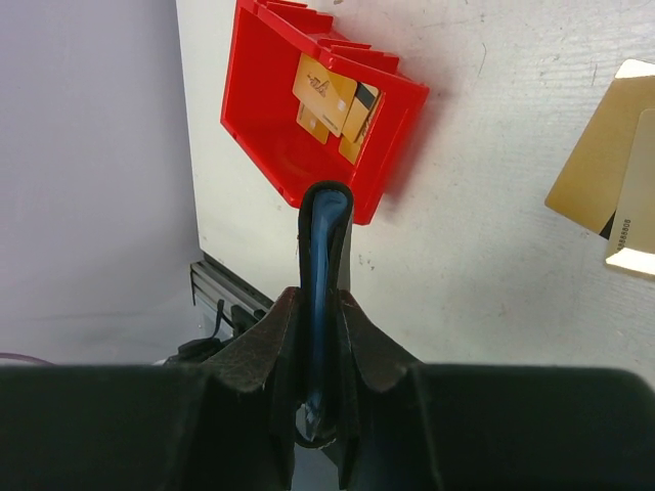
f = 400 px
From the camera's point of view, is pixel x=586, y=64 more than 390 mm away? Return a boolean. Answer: false
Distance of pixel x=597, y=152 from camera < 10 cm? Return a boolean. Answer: false
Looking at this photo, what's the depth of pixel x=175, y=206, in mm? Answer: 755 mm
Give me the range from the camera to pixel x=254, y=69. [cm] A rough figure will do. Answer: 37 cm
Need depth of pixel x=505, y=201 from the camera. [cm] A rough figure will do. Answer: 26 cm
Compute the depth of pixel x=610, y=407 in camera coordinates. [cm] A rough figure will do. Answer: 3 cm
